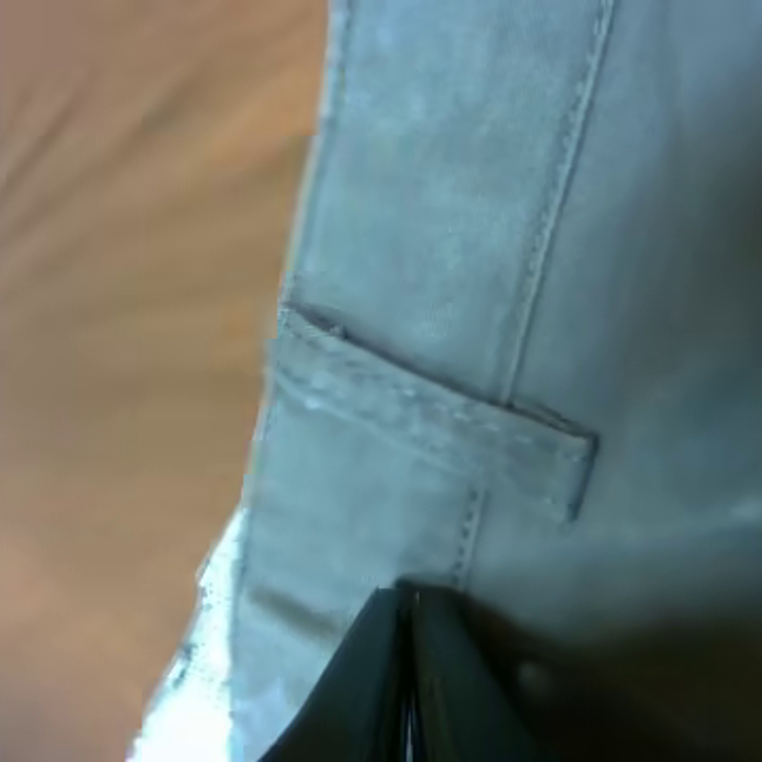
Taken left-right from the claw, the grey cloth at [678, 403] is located three centimetres right.
